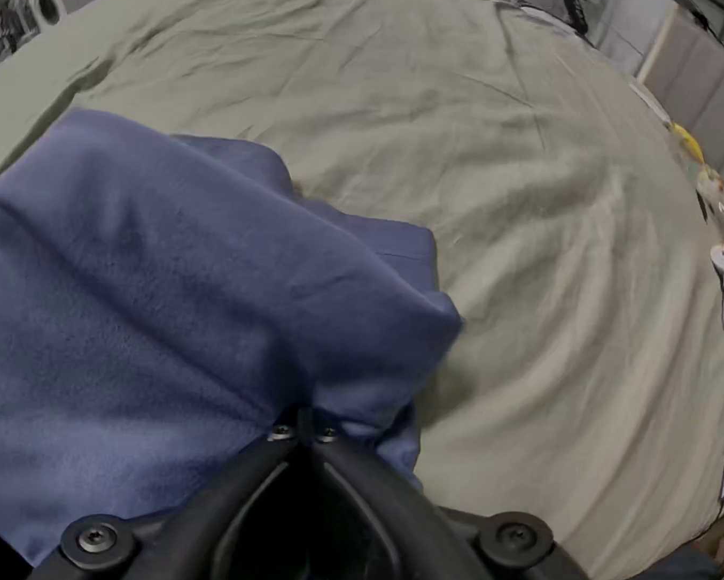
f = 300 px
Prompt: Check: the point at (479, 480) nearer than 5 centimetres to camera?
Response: Nope.

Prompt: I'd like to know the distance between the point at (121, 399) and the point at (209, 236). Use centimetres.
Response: 6.8 centimetres.

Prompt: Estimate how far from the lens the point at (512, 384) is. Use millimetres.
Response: 125 millimetres.

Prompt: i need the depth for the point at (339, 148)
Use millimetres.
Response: 156 millimetres.

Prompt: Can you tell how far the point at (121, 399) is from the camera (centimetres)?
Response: 7.9 centimetres.

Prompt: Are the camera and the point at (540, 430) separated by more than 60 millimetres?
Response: Yep.

